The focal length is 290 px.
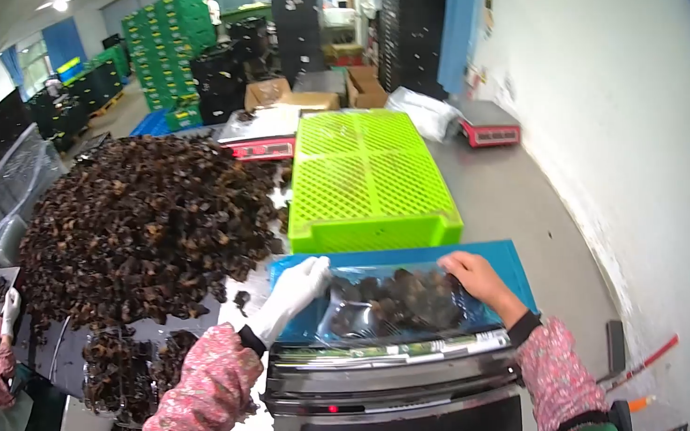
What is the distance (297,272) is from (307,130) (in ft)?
1.822

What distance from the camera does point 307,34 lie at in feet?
7.028

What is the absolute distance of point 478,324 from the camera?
1.362 ft

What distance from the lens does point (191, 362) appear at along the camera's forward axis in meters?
0.296

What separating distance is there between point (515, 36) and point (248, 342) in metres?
1.473

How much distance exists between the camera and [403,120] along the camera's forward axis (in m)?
0.891

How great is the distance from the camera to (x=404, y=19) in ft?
4.914

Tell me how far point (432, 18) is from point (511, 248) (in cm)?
154.3

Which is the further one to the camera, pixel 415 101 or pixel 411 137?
pixel 415 101

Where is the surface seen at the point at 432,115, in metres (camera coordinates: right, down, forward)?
(0.343, -0.385, 1.031)

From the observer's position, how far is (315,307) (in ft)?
1.413

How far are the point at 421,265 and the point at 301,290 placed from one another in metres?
0.224

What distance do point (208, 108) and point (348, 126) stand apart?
248.9cm

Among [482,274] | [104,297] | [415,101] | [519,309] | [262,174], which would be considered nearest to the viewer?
[519,309]

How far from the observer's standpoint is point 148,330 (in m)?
0.564

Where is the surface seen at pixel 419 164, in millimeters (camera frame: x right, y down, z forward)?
(195, -133, 725)

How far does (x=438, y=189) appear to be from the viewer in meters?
0.662

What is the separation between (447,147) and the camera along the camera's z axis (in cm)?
113.2

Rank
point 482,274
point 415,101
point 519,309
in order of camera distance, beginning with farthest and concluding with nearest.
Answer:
point 415,101 > point 482,274 > point 519,309

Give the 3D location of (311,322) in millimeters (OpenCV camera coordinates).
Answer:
(-49, 164, 417)

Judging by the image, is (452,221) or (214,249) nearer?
(452,221)

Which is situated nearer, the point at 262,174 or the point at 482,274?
the point at 482,274

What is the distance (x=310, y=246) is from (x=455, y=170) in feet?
2.325
